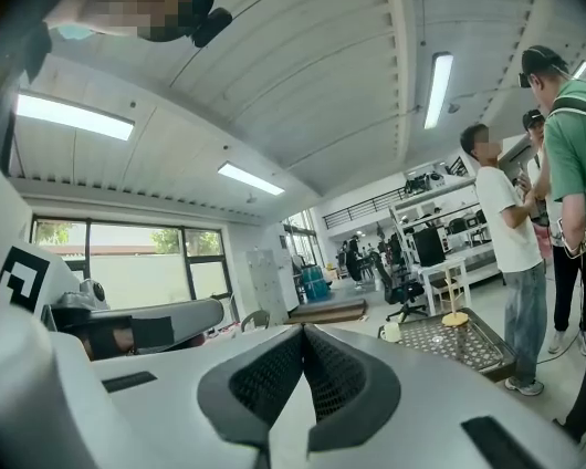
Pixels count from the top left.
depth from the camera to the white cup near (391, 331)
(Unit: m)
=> 0.731 metres
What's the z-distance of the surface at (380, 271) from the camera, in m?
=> 2.146 metres
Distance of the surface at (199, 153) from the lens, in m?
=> 1.807 metres
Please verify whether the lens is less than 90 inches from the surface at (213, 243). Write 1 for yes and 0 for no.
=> 0
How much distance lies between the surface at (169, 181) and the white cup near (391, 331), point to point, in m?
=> 2.970 metres
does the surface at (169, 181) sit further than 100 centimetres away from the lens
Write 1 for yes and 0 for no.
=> 1
